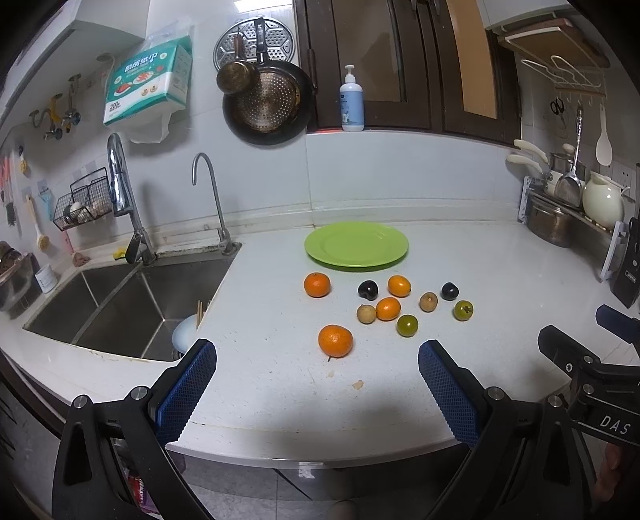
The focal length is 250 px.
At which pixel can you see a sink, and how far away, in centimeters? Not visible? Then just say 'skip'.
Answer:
x=120, y=304, 49.0 centimeters
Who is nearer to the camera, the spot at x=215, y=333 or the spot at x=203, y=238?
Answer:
the spot at x=215, y=333
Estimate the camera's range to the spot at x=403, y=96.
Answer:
~54.4 centimeters
